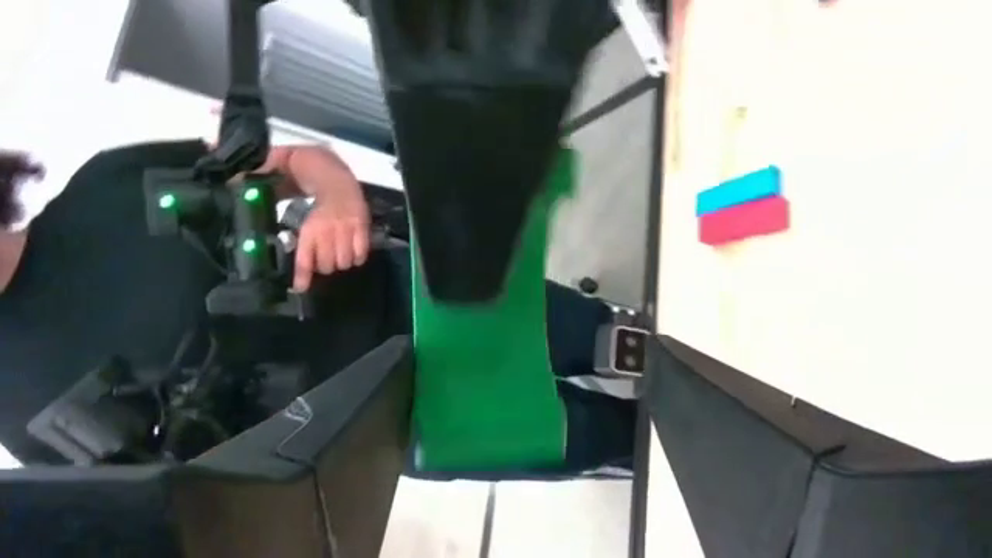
[request] Which direction, right or left from the camera's perspective, does the blue block at (752, 186) travel if someone pushes it directly away from the green block at (487, 403)?
[reply] right
[request] From the camera's view, would pushing the green block at (487, 403) on its left side make it slide toward the red block at (755, 217)?
[reply] yes
[request] Imagine walking toward the camera from a point far beyond both objects along its line of sight. Which would you reach second, the red block at (755, 217) or the green block at (487, 403)?
[reply] the green block
[request] From the camera's view, which way should the gripper move to reach the red block at (755, 217): left or right?
[reply] right
[request] Using a camera frame where z increases straight out from the lens, is the z value of the blue block at (752, 186) larger than that of the green block at (487, 403)?
[reply] yes
